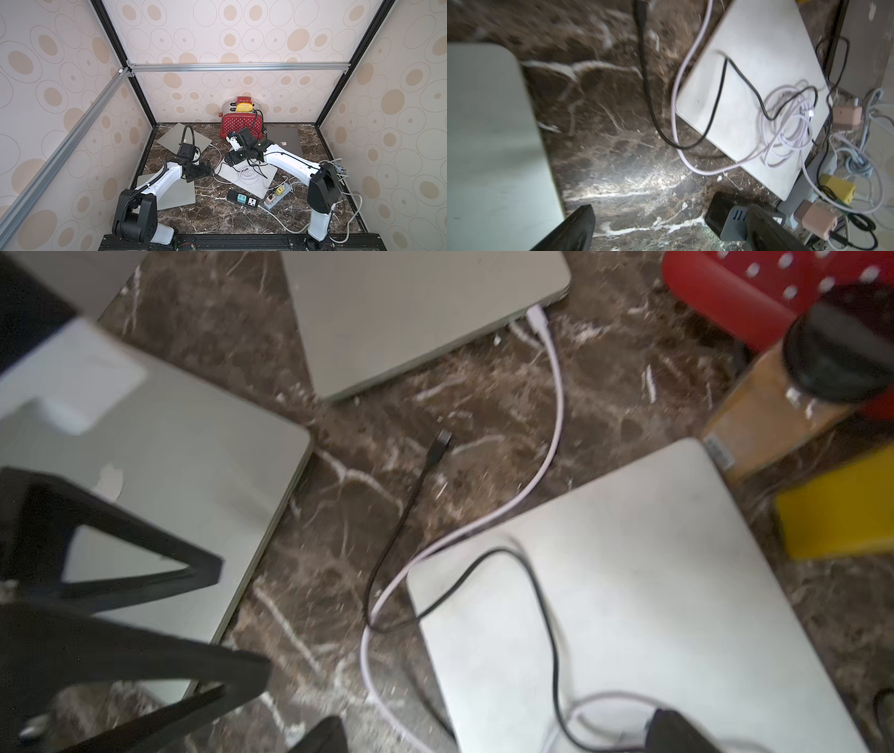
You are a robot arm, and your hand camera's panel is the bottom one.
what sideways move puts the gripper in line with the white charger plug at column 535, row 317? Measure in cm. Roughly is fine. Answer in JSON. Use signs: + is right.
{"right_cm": 2}
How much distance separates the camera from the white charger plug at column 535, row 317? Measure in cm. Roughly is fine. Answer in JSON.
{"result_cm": 26}
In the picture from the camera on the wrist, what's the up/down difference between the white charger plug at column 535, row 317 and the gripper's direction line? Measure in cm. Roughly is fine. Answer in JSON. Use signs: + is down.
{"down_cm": -10}
